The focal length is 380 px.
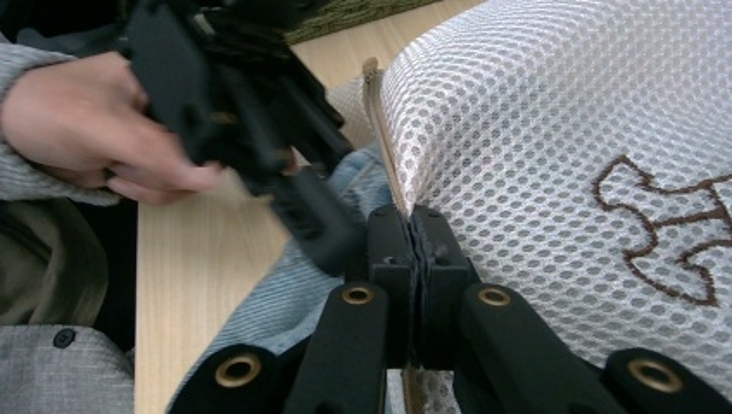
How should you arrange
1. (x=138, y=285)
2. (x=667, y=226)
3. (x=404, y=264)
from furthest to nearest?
1. (x=138, y=285)
2. (x=667, y=226)
3. (x=404, y=264)

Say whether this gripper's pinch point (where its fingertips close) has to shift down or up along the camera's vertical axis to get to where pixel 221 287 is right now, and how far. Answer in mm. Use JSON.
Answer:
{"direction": "down", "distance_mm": 43}

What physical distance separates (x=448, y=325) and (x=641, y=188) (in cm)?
14.8

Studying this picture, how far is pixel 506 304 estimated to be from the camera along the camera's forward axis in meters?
0.07

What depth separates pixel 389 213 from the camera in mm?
113

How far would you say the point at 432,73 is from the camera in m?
0.16

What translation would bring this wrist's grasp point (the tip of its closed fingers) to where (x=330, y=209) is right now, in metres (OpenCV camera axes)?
(-0.021, -0.008, 0.021)

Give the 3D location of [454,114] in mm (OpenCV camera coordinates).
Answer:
(38, -39, 155)

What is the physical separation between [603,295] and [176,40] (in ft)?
0.61

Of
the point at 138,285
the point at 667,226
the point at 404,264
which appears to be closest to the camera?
the point at 404,264

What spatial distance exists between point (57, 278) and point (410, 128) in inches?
13.52

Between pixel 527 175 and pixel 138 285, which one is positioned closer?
pixel 527 175

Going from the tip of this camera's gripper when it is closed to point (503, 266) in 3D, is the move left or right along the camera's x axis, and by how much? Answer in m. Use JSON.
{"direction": "right", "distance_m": 0.045}

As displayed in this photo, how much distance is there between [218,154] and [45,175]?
0.14 metres

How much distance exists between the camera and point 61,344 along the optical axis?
11.87 inches

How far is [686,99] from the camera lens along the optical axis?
0.603ft

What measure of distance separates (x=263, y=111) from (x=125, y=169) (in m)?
0.10

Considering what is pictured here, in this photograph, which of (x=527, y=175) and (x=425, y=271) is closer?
(x=425, y=271)

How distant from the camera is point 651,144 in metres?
0.18

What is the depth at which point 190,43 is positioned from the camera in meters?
0.14

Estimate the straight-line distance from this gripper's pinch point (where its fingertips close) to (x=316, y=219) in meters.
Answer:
0.03

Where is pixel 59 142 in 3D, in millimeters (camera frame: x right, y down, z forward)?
(-146, -32, 178)

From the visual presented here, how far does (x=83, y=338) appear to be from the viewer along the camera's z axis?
304 mm

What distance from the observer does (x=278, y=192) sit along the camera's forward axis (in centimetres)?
13.8

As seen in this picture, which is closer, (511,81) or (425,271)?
(425,271)

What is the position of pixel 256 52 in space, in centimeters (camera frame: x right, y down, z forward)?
(-4.8, -6.9, 16.6)

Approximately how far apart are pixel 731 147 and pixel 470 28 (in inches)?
5.32
